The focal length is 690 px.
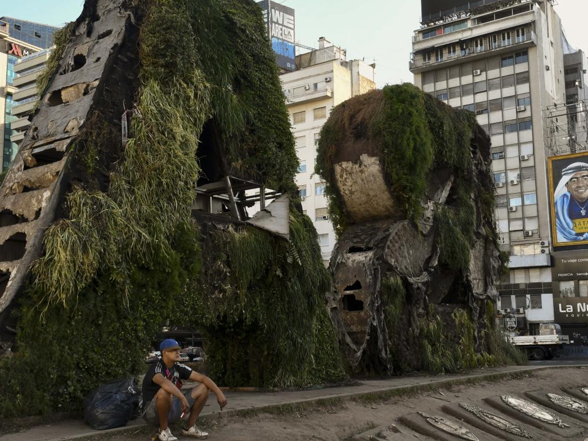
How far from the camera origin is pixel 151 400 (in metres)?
7.31

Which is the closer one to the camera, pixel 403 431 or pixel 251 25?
pixel 403 431

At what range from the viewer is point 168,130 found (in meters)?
9.35

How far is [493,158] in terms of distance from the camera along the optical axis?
53.3m

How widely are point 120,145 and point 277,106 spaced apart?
12.1 feet

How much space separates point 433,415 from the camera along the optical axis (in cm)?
1066

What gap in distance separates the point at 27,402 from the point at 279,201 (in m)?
5.27

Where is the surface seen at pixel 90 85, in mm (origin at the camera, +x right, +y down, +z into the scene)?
(-2787, -1844, 9456)

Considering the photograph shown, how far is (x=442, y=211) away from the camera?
17.8m

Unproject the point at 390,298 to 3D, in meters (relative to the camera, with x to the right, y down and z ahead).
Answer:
(2.19, 1.76, 15.64)

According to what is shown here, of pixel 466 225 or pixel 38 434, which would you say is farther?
pixel 466 225

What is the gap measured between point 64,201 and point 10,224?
3.10 feet

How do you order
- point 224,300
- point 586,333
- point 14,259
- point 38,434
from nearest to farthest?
point 38,434 < point 14,259 < point 224,300 < point 586,333

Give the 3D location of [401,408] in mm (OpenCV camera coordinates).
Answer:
(1683, 2939, 10817)

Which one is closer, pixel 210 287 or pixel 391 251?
pixel 210 287

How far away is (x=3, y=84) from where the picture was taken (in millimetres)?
67836

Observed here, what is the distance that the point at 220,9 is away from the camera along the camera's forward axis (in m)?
11.2

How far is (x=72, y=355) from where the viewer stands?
8068 millimetres

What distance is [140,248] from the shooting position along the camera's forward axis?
28.8ft

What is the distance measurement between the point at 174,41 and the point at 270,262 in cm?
373

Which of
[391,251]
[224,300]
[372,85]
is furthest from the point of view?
[372,85]

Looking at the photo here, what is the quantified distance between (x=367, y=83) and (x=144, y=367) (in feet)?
174

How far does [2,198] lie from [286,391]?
5151 millimetres
